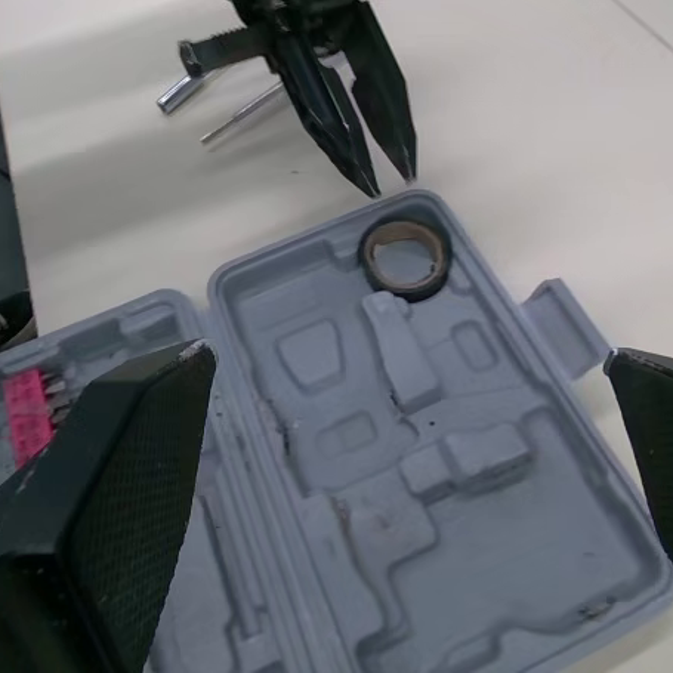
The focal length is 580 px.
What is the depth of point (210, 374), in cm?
10.0
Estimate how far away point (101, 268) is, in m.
0.301
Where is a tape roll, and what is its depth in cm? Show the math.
Position in the image: (407, 240)
Edges: (361, 259), (448, 259)
Size in the image = 448 - 361 = 87 px
Physical size ≈ 4.0 cm
Distance = focal length · physical size / size in the image = 580 · 4.0 / 87 = 26.7 cm
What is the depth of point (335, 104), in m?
0.227
